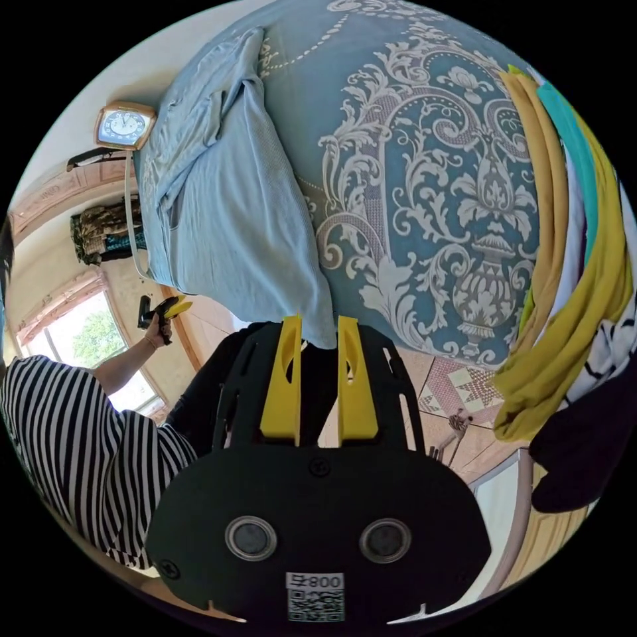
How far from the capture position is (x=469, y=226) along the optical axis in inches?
6.07

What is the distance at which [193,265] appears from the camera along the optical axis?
51.2 cm

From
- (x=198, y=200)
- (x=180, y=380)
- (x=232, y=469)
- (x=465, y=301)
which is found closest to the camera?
(x=232, y=469)

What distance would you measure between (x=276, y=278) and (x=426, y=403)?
4.105 ft

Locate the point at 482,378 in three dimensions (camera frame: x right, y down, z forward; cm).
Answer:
(89.3, 30.3, 78.2)

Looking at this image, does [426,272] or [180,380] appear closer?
[426,272]

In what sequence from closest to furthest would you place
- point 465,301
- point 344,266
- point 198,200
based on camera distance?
point 465,301
point 344,266
point 198,200

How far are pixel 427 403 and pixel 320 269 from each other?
1229 mm

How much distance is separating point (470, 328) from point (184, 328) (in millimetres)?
4029

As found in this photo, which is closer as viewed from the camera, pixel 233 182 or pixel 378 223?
pixel 378 223

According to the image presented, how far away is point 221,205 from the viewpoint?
0.329m

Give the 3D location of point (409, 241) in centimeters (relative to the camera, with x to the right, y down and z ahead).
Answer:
(10.6, -10.1, 20.0)

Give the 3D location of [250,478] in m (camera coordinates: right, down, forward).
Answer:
(-0.021, 0.044, 0.040)

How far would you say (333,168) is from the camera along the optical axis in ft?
0.668

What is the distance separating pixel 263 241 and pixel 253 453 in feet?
1.103

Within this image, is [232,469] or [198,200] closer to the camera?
[232,469]

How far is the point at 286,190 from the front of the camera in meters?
0.241

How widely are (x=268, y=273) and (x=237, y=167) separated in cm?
23.5

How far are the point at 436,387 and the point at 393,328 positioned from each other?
102.4cm

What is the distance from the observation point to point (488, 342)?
190 mm

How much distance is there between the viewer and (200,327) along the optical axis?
8.411 ft

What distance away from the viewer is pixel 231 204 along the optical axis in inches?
12.42

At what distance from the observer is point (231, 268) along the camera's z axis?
39.3 centimetres
